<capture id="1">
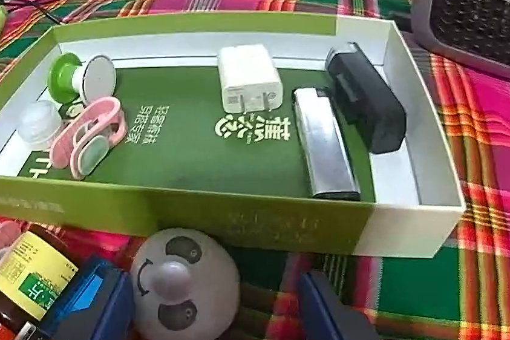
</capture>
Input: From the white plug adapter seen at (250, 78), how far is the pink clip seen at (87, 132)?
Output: approx. 3.5 inches
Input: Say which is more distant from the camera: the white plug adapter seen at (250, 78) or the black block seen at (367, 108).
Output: the white plug adapter
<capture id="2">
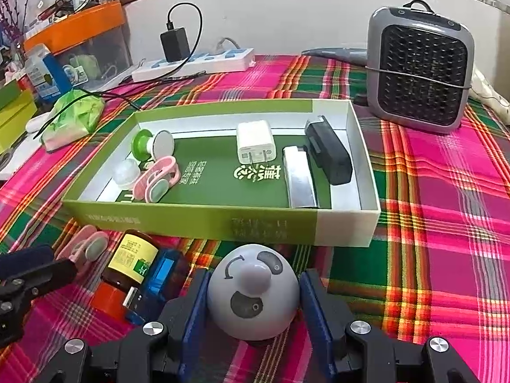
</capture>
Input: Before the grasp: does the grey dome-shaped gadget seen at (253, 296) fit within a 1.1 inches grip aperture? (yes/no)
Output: no
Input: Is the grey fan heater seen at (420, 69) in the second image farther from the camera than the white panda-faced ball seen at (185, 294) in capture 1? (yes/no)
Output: yes
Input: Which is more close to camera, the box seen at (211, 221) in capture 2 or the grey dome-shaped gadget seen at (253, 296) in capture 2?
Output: the grey dome-shaped gadget
